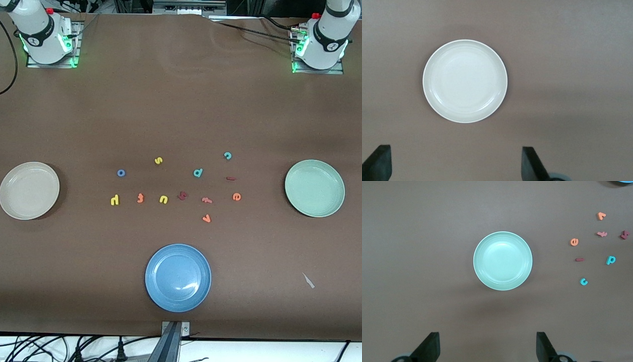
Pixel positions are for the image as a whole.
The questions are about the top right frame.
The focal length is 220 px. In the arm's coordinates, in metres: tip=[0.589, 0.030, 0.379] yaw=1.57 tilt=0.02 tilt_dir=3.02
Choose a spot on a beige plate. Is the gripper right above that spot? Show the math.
Beige plate: pixel (464, 81)
Going straight down, the gripper lands at: (466, 79)
Error right in the picture ≈ -0.004 m
Error up in the picture ≈ -0.004 m
Picture right, in the arm's axes = (cos(yaw), sin(yaw)) = (cos(1.57), sin(1.57)) = (0.001, 1.000)
Picture up, in the arm's axes = (-sin(yaw), cos(yaw)) = (-1.000, 0.001)
Move = error right * picture right + error up * picture up = -0.004 * (0.001, 1.000) + (-0.004) * (-1.000, 0.001) = (0.004, -0.004) m
New position = tip + move = (0.589, 0.030) + (0.004, -0.004) = (0.593, 0.026) m
Length of the move = sqrt(0.004^2 + (-0.004)^2) = 0.006 m
Lined up (within 0.02 m)? 0.006 < 0.02, so yes
